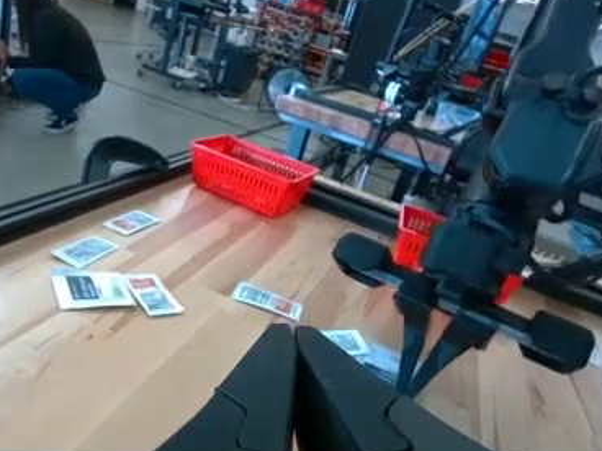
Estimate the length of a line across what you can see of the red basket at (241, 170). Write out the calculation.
True size: about 15.3 cm
Edges: (192, 152), (302, 196)
Size in pixels = sqrt((302 - 192)^2 + (196 - 152)^2) = 118 px
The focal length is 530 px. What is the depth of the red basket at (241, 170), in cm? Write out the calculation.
Distance from the camera = focal length * true size / size in pixels = 530 * 15.3 / 118 = 68.7 cm
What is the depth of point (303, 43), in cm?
370.5
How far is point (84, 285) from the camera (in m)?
0.42
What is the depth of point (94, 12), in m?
4.34
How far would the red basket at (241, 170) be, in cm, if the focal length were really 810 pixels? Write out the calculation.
Distance from the camera = focal length * true size / size in pixels = 810 * 15.3 / 118 = 105.0 cm
